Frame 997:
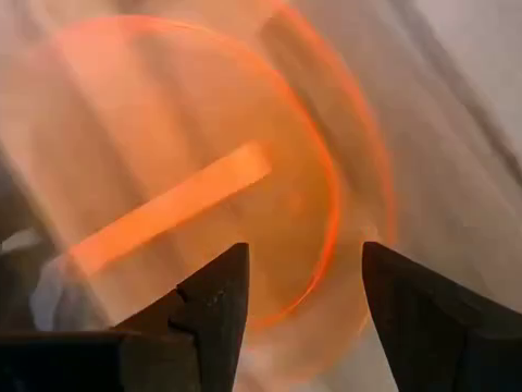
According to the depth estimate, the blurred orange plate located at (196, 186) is 145 millimeters from the camera.
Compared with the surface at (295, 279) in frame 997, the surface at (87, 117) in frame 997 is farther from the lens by 34 millimeters.
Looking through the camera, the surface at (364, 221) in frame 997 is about 111 millimeters away.
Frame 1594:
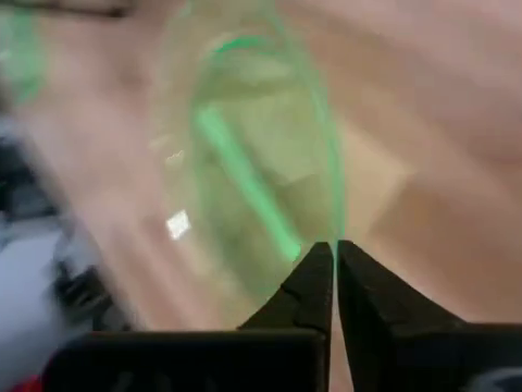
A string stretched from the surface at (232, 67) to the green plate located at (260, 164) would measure 52 millimeters.
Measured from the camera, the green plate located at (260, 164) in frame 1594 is 184 millimeters away.
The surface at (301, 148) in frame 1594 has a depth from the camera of 161 millimeters.
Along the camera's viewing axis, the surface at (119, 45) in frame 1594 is 268 millimeters out.
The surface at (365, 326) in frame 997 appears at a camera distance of 121 millimeters.
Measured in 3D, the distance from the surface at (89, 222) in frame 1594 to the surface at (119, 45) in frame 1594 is 228 millimeters.
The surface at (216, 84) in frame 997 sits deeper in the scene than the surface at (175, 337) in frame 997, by 72 millimeters.
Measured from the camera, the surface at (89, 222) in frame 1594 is 423 millimeters away.
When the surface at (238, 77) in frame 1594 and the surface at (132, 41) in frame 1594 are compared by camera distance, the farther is the surface at (132, 41) in frame 1594.
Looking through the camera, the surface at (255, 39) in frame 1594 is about 167 millimeters away.
